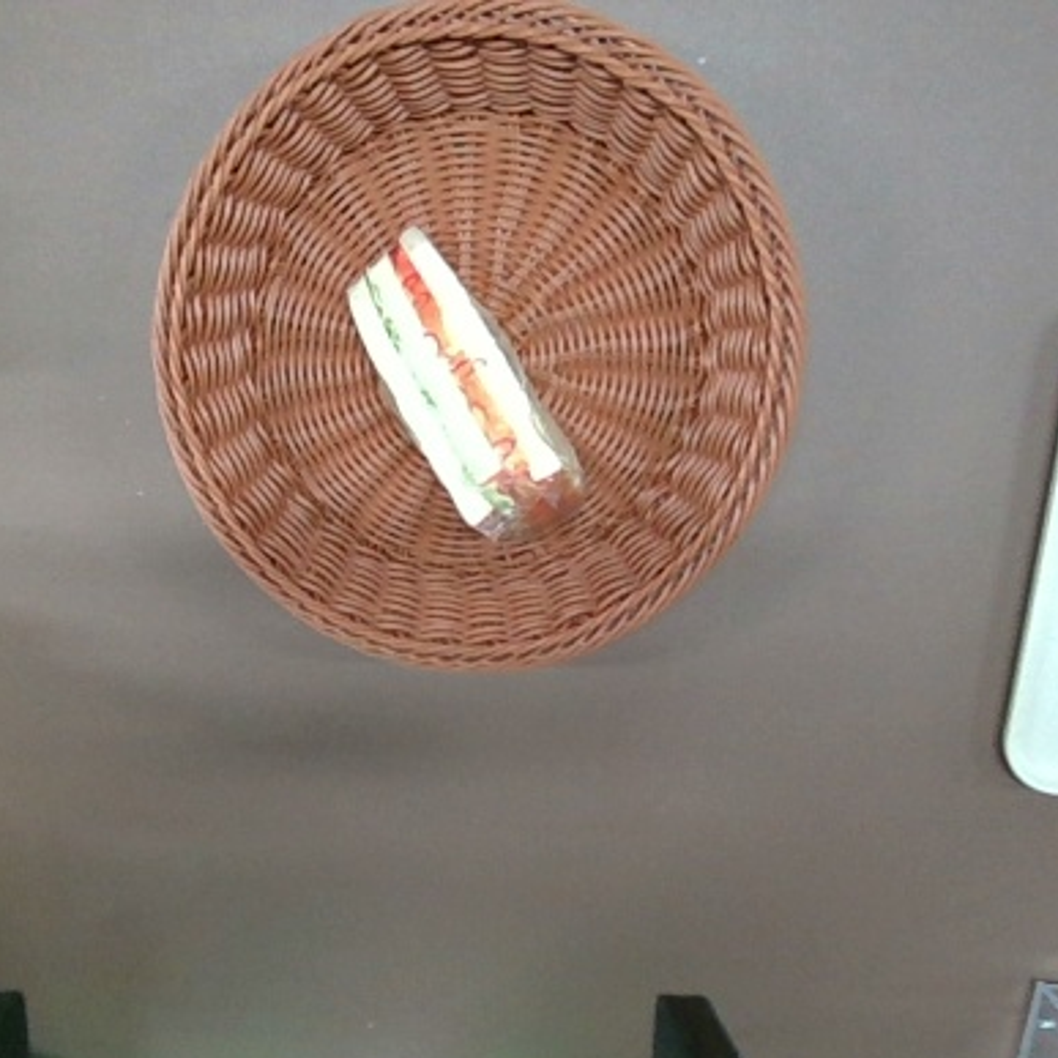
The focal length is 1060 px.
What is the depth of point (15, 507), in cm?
57.9
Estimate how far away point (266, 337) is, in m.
0.525
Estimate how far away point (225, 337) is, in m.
0.512
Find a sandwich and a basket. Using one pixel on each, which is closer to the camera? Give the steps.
Sandwich: at (460, 411), depth ≈ 44.3 cm
Basket: at (258, 466), depth ≈ 53.5 cm
Comparison: 44.3 < 53.5
Closer: sandwich
